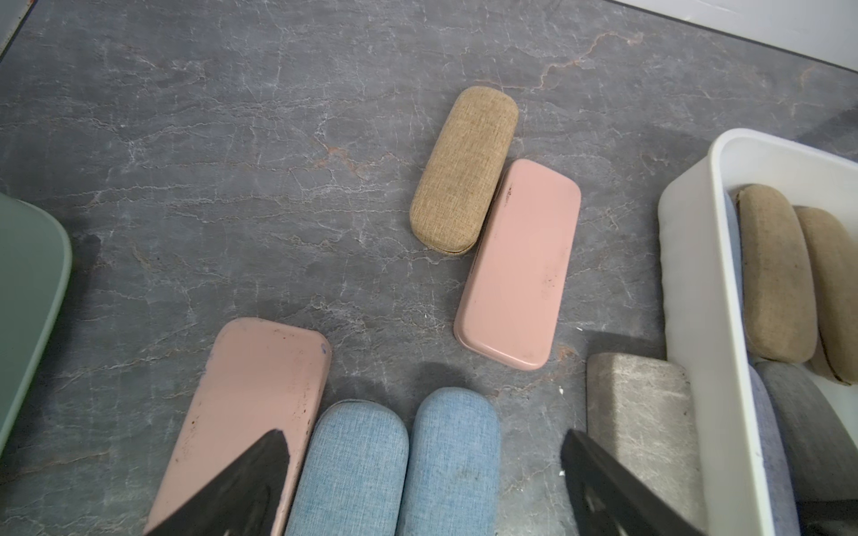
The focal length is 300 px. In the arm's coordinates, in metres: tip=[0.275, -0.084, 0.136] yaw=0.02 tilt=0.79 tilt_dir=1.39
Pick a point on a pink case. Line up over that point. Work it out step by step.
Pink case: pixel (505, 324)
Where the gripper would land: (391, 401)
Error right in the picture ≈ 0.079 m
Error up in the picture ≈ 0.048 m
Picture right, in the arm's axes = (cos(yaw), sin(yaw)) = (cos(0.02), sin(0.02)) = (1.000, 0.020)
Picture up, in the arm's axes = (-sin(yaw), cos(yaw)) = (-0.020, 1.000)
Move = error right * picture right + error up * picture up = 0.079 * (1.000, 0.020) + 0.048 * (-0.020, 1.000) = (0.078, 0.050) m
New position = tip + move = (0.275, -0.084) + (0.078, 0.050) = (0.353, -0.034) m
Distance to move = sqrt(0.078^2 + 0.050^2) = 0.093 m
Lined up before moving (within 0.02 m)? 0.093 >= 0.02, so no
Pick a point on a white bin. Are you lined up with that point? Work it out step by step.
White bin: pixel (749, 157)
Where the gripper would land: (391, 401)
Error right in the picture ≈ 0.317 m
Error up in the picture ≈ 0.192 m
Picture right, in the arm's axes = (cos(yaw), sin(yaw)) = (cos(0.02), sin(0.02)) = (1.000, 0.020)
Picture up, in the arm's axes = (-sin(yaw), cos(yaw)) = (-0.020, 1.000)
Move = error right * picture right + error up * picture up = 0.317 * (1.000, 0.020) + 0.192 * (-0.020, 1.000) = (0.313, 0.198) m
New position = tip + move = (0.275, -0.084) + (0.313, 0.198) = (0.588, 0.114) m
Distance to move = sqrt(0.313^2 + 0.198^2) = 0.370 m
Lined up (within 0.02 m)? 0.370 >= 0.02, so no
